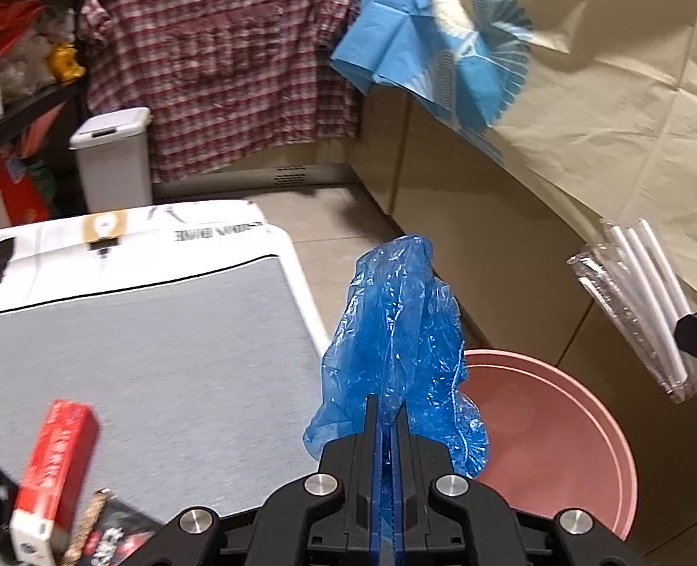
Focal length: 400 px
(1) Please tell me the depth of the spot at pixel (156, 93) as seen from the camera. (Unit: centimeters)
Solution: 93.5
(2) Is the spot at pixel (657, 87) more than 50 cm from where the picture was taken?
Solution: No
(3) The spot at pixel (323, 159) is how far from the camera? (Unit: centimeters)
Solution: 126.9
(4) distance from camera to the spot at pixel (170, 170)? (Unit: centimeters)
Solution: 106.7
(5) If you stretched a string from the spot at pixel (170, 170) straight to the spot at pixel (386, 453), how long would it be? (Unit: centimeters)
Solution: 117.4
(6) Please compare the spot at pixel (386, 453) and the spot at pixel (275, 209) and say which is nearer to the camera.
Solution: spot at pixel (386, 453)
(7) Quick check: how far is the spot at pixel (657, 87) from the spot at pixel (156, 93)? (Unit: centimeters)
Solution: 112.0
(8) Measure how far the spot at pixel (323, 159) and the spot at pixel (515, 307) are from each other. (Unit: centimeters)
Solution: 88.8
